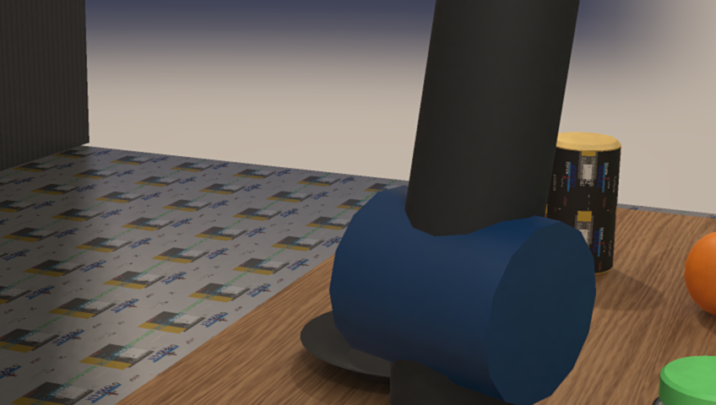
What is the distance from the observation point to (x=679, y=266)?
4.001ft

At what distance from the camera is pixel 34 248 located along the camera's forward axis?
4487 mm

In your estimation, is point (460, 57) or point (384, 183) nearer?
point (460, 57)

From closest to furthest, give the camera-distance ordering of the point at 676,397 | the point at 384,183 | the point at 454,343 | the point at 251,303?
the point at 454,343, the point at 676,397, the point at 251,303, the point at 384,183

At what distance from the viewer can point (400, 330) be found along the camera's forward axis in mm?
621

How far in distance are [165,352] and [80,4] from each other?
286.8cm

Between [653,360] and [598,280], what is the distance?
19.6 centimetres

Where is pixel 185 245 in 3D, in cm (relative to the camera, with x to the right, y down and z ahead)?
(-60.0, 15.1, 455.4)

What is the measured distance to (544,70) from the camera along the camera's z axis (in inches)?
23.87

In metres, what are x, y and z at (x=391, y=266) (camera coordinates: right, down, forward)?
(0.016, 0.030, 0.621)

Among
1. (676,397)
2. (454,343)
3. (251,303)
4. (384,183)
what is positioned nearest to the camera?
(454,343)

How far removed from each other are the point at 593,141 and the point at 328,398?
0.40m

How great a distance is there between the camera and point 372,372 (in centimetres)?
93.6

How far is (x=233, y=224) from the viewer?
15.857 feet

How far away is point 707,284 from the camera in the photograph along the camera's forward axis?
105.2cm

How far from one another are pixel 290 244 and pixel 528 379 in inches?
157.38

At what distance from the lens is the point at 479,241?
602 mm

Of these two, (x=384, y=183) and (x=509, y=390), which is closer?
(x=509, y=390)

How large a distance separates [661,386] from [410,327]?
139 mm

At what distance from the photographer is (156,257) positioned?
441.1cm

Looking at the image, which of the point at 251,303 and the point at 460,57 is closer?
the point at 460,57

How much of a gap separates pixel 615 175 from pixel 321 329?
0.33m

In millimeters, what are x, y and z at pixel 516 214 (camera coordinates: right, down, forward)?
(74, 6, 613)
